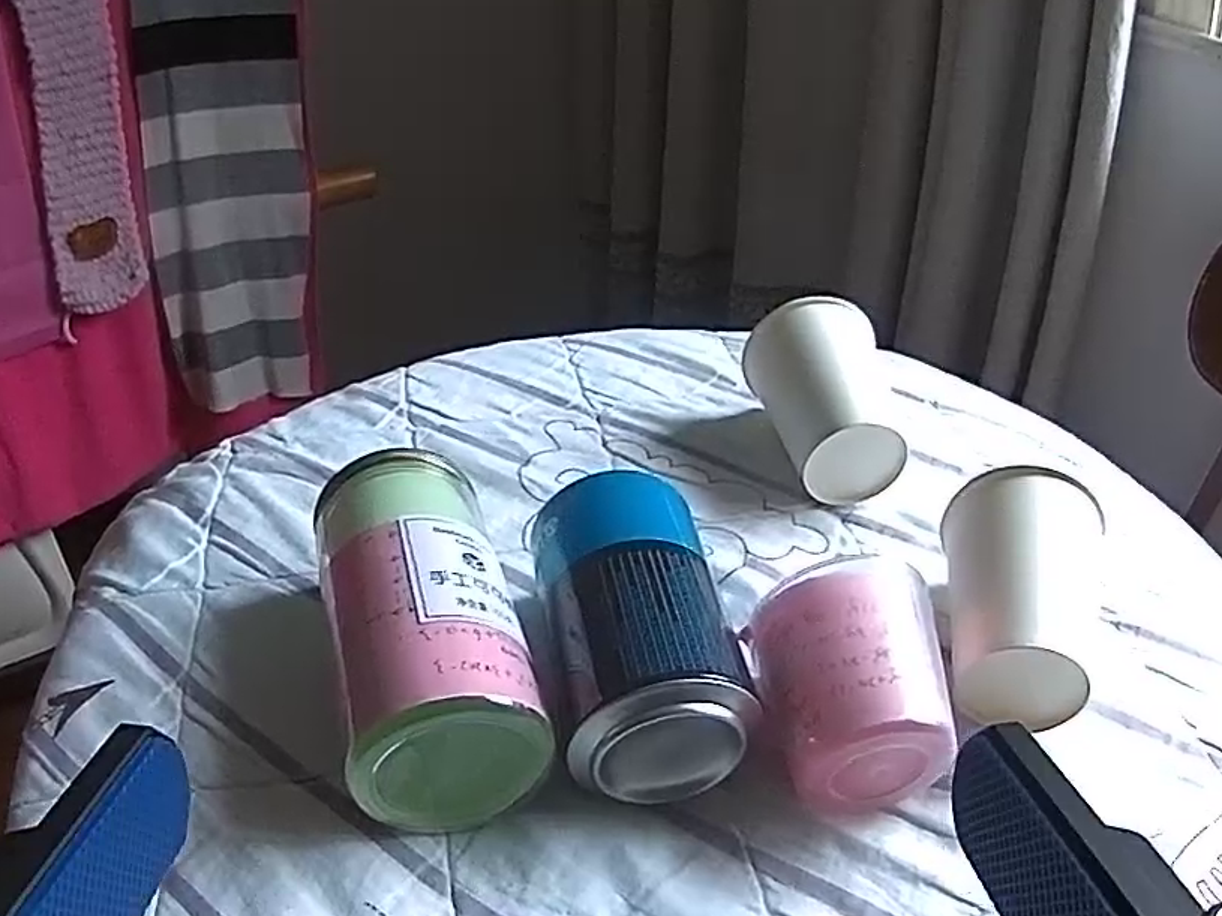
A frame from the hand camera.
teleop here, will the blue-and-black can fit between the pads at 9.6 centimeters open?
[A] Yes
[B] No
[A]
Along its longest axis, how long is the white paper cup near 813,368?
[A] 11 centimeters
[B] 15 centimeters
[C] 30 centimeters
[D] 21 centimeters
[A]
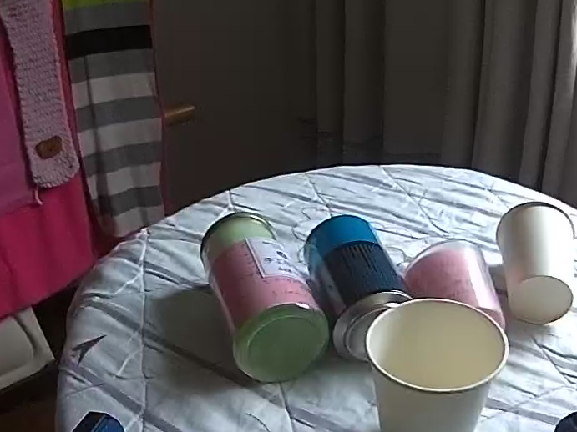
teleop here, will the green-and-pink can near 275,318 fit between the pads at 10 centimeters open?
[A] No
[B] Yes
[B]
